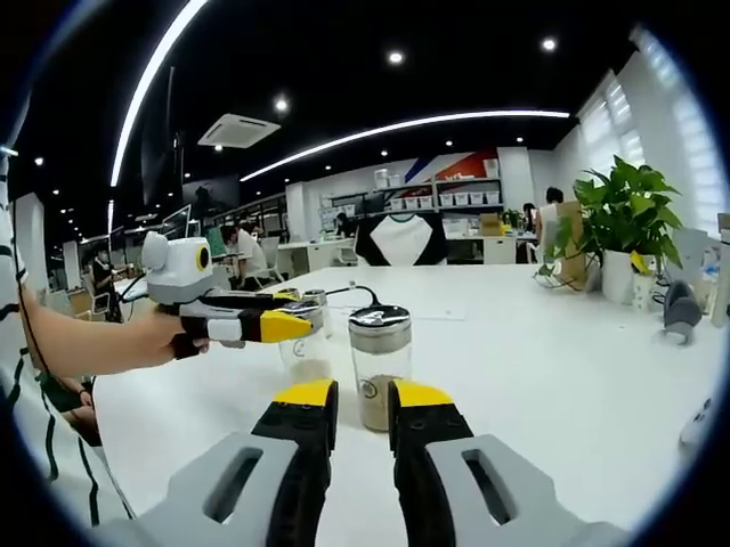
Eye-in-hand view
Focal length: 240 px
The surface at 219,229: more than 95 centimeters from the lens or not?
Yes.
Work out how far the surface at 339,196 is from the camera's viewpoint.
554 centimeters.
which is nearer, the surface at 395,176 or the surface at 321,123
The surface at 321,123.
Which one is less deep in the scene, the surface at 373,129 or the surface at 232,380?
The surface at 232,380.
